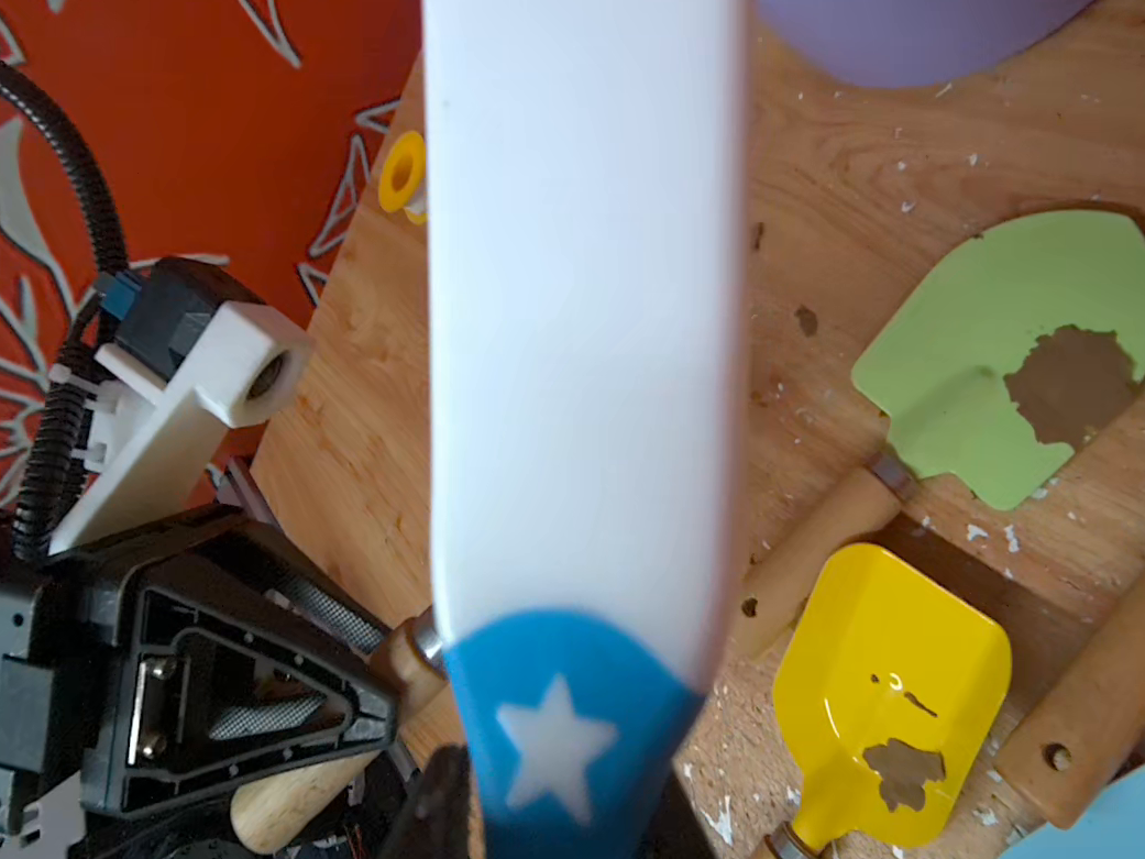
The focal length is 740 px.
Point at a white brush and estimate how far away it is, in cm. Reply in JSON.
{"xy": [586, 178], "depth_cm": 6.4}
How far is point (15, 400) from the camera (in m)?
0.57
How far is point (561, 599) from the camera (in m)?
0.07
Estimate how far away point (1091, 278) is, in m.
0.25
